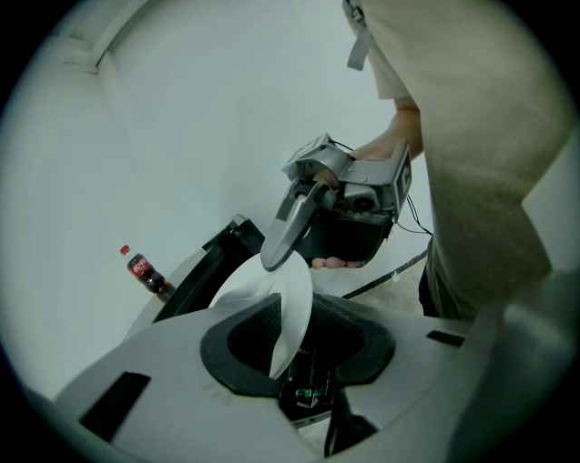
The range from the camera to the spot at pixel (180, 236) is 629 millimetres.
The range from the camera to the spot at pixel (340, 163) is 124 millimetres.
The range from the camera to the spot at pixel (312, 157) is 136 millimetres.
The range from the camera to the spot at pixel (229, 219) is 639 millimetres.
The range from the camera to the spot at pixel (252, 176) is 561 millimetres.
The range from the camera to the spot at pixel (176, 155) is 489 millimetres.
